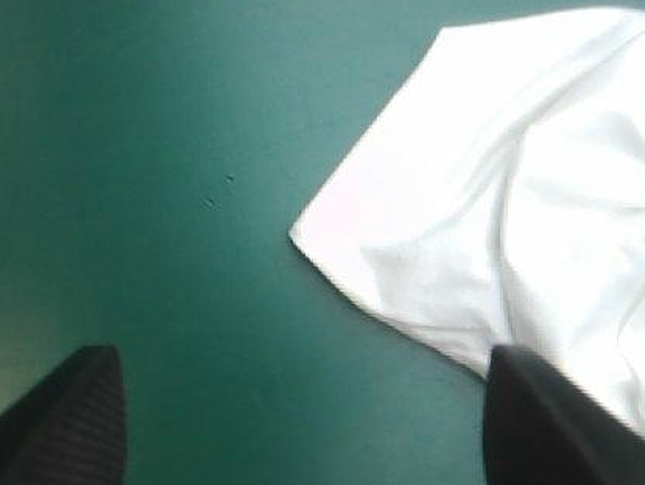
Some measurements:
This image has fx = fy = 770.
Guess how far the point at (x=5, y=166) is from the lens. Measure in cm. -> 33.9 centimeters
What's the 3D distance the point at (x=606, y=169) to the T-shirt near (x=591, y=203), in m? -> 0.017 meters
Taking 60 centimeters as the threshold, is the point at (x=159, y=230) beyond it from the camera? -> No
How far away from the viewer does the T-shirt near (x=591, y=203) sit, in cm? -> 34.5 centimeters
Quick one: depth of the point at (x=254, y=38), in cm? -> 35.0 centimeters
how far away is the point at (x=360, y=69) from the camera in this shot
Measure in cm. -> 35.0 centimeters
